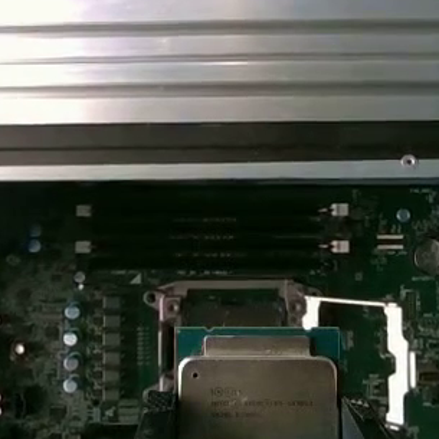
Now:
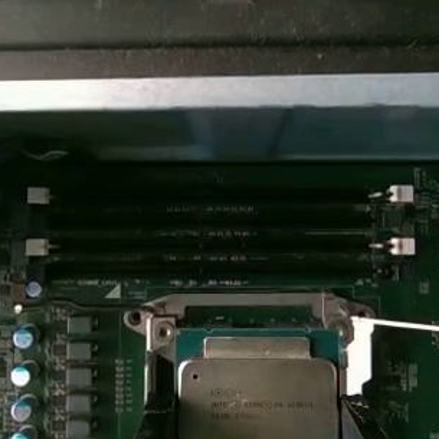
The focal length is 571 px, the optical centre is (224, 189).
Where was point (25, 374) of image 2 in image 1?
[73, 337]
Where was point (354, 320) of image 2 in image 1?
[307, 298]
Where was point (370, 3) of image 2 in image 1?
[281, 127]
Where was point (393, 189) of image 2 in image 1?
[334, 206]
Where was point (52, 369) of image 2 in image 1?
[92, 334]
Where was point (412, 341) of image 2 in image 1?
[350, 314]
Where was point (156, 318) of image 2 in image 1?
[166, 298]
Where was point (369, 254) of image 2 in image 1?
[318, 252]
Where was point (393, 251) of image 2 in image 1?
[334, 250]
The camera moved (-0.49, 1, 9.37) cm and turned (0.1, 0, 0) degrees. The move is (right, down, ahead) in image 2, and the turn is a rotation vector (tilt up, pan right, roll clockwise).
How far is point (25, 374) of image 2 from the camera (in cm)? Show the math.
Match in image 1: (73, 337)
Lens distortion: small
Without the rotation = (73, 337) rotated by (-0.1, 0, 0) degrees = (73, 338)
Disparity in x = 73 − 25 = 48 px
Pixels from centre = 73 − 224 = -151 px
Depth = (focal length × move right − pixels from centre × move ahead) / disparity = (571 × (-0.49) − (-151) × 9.37) / 48 = (-279.79 − (-1414.87)) / 48 = 1135.08 / 48 = 23.6 cm
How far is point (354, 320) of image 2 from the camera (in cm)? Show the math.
Match in image 1: (307, 298)
Lens distortion: small
Without the rotation = (307, 298) rotated by (-0.1, 0, 0) degrees = (307, 299)
Disparity in x = 307 − 354 = -47 px
Pixels from centre = 307 − 224 = 83 px
Depth = (focal length × move right − pixels from centre × move ahead) / disparity = (571 × (-0.49) − 83 × 9.37) / (-47) = (-279.79 − 777.71) / (-47) = -1057.5 / (-47) = 22.5 cm
